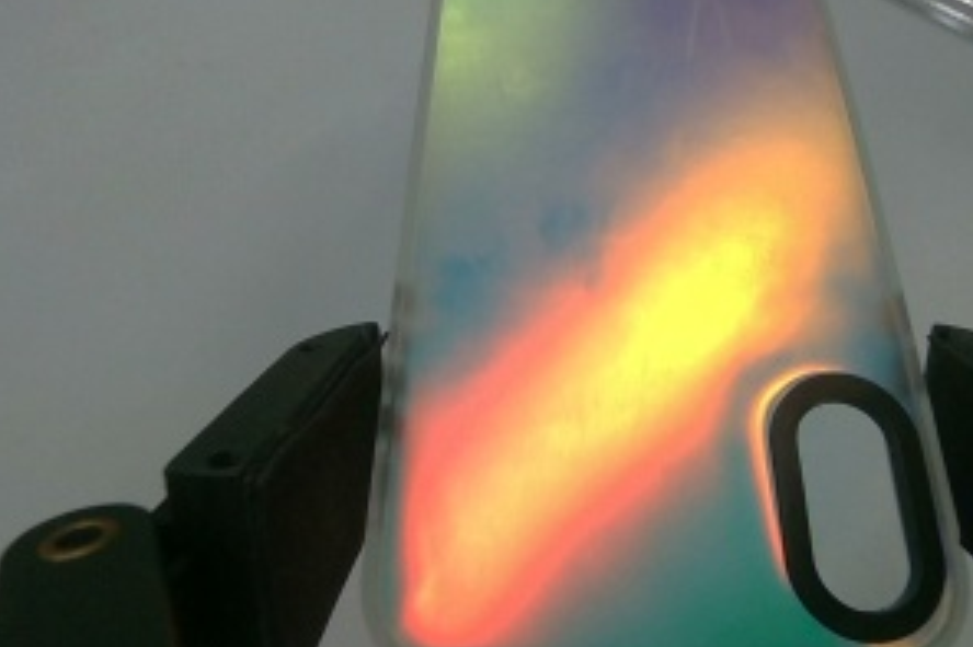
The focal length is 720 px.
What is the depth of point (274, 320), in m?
0.20
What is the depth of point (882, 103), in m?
0.24
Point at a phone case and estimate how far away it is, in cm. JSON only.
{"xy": [649, 303], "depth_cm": 8.9}
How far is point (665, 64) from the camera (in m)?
0.11
